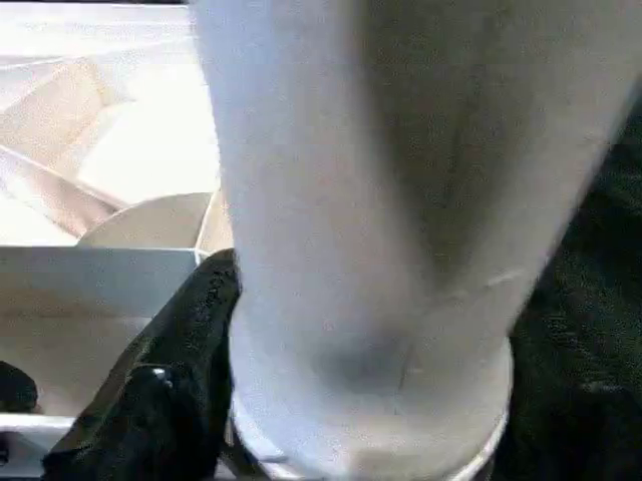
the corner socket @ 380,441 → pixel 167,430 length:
3.6 cm
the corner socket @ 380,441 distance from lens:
7.0 cm
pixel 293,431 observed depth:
7.1 cm
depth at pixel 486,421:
7.2 cm
